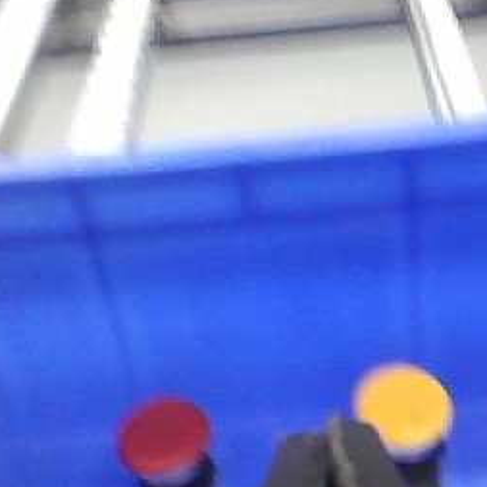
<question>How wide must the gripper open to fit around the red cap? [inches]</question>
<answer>1.5 inches, roughly.</answer>
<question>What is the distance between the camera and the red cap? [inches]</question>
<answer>Somewhere near 15.3 inches.</answer>
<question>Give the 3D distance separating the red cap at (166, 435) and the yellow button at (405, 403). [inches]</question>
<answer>Roughly 3.9 inches.</answer>
